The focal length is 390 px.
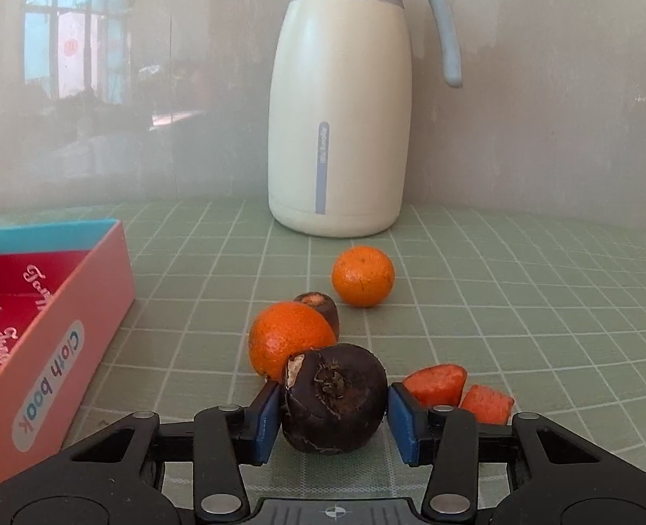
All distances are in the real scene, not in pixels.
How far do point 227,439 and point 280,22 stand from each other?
425 mm

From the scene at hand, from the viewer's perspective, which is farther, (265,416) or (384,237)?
(384,237)

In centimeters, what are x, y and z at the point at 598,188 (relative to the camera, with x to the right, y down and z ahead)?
(37.9, -11.2, 43.8)

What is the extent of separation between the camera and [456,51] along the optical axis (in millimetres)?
284

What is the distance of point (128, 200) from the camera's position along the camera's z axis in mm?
460

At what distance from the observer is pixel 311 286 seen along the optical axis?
0.903ft

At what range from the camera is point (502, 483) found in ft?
0.44

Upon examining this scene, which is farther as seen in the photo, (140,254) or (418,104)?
(418,104)

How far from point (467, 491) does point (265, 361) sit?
0.12 metres

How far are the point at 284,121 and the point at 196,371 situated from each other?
0.712ft

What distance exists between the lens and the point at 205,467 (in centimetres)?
6.9

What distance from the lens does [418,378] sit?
6.59 inches

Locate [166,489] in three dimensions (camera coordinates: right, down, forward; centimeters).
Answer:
(-6.5, 9.1, 13.1)

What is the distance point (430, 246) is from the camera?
1.110 ft

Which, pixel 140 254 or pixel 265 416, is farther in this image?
pixel 140 254

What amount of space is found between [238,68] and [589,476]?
0.46 metres

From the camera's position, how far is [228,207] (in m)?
0.41

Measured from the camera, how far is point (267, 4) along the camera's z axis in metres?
0.36

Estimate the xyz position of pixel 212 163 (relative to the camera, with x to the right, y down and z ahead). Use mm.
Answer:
(-131, -119, 442)

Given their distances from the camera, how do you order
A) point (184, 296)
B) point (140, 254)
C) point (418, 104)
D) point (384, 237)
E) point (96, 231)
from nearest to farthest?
point (96, 231), point (184, 296), point (140, 254), point (384, 237), point (418, 104)

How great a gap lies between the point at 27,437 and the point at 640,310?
431mm

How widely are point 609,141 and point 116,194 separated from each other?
661mm

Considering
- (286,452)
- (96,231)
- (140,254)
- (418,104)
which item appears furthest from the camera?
(418,104)
